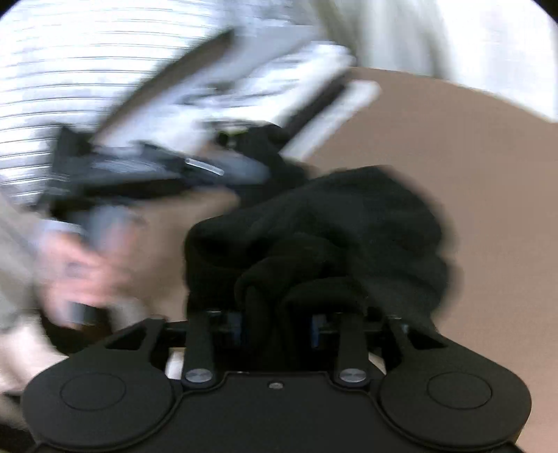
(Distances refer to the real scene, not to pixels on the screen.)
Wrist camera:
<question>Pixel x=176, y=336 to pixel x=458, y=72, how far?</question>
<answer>95.0 cm.</answer>
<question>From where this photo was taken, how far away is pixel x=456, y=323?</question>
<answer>25.5 cm.</answer>
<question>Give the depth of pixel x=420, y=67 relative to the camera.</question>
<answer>68.8 cm.</answer>
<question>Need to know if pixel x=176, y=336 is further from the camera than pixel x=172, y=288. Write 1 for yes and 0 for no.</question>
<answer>0</answer>
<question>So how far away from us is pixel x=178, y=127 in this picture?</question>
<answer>79.3 cm.</answer>
